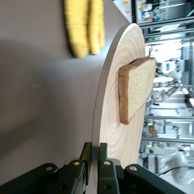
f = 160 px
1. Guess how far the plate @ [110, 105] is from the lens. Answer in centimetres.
Estimated at 24.6 cm.
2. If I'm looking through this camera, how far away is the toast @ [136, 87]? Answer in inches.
I'd say 11.6 in.
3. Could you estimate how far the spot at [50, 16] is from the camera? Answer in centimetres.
The depth is 31.8 cm.
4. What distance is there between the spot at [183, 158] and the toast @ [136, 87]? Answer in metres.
Best guess: 0.929 m.
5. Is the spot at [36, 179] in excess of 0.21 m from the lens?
No
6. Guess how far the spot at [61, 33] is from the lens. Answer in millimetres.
Roughly 352 mm.
